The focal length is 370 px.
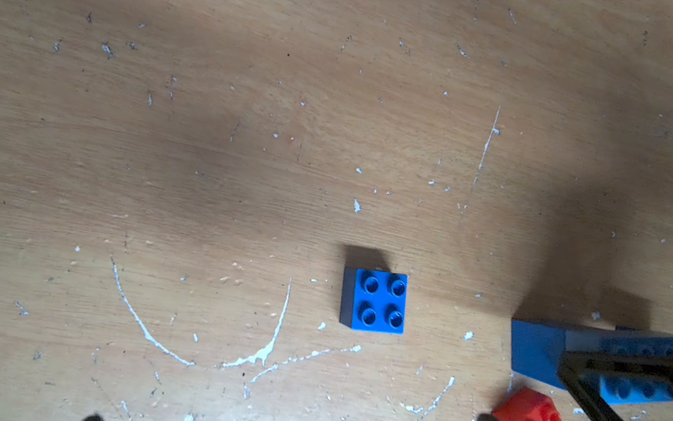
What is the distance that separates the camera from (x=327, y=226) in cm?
23.0

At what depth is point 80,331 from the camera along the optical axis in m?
0.175

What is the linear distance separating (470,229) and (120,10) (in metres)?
0.251

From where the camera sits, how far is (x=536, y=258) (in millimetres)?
282

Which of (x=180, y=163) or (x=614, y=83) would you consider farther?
(x=614, y=83)

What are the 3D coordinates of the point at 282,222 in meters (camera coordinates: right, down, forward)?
(-0.033, 0.007, 0.219)

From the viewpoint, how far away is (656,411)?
12.07 inches

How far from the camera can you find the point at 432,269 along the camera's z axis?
25.2cm

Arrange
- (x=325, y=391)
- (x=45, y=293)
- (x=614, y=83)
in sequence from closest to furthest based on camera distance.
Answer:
(x=45, y=293)
(x=325, y=391)
(x=614, y=83)

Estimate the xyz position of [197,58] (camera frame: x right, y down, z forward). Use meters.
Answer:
(-0.082, -0.084, 0.210)

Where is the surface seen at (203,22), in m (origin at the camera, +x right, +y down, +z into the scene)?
(-0.080, -0.104, 0.213)

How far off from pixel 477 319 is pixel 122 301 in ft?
0.728

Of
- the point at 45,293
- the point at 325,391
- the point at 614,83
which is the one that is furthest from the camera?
the point at 614,83

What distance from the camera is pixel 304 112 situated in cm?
23.0

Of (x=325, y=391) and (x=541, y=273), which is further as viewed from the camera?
(x=541, y=273)

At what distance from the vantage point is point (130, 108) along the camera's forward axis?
0.194 metres

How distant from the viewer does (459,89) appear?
0.272 meters

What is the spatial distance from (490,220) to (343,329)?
0.406 feet

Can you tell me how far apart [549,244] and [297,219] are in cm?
18.3

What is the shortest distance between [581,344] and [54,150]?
0.309 meters

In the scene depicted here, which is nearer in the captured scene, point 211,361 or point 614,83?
point 211,361

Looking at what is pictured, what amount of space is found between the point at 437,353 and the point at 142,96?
233 mm

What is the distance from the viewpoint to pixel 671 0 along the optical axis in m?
0.352
